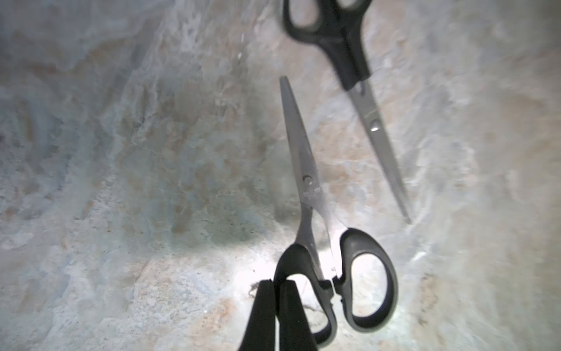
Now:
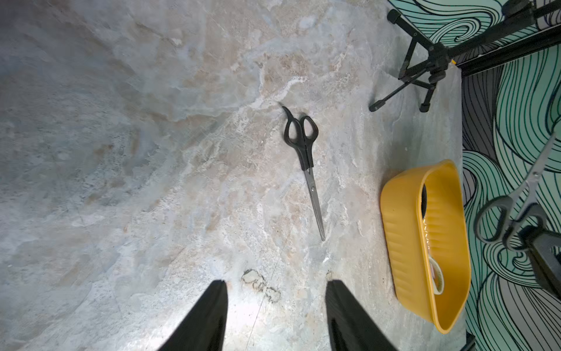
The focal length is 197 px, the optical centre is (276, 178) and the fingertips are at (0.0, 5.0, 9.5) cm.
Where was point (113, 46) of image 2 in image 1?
out of view
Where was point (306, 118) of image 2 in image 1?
out of view
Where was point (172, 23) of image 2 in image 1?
out of view
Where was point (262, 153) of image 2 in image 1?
[245, 79]
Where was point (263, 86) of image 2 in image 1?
out of view
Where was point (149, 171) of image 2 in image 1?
[63, 162]
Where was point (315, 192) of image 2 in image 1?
[383, 130]
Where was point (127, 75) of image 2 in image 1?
out of view
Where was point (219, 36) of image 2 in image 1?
out of view
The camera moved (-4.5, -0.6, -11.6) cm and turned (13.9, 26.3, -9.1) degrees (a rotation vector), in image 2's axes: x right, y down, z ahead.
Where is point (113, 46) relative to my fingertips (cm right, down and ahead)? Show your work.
Match in image 1: out of view, so can't triangulate
Estimated depth ≈ 15.2 cm
Right of the camera ≈ -12.6 cm
Down from the camera ≈ -9.6 cm
From the fingertips = (right, down, depth) - fingertips = (-12.6, -9.6, 15.2) - (0.0, 5.0, 9.5) = (-12.6, -14.6, 5.7) cm
Between the fingers? no
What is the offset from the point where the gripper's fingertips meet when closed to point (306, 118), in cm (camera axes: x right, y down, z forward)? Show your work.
Match in image 1: out of view, so can't triangulate
Estimated depth ≈ 24.7 cm
Right of the camera ≈ 3.8 cm
Down from the camera ≈ -7.1 cm
From the fingertips = (right, down, depth) - fingertips = (3.8, -7.1, 24.7) - (0.0, 5.0, 9.5) = (3.8, -12.1, 15.2) cm
Between the fingers? no
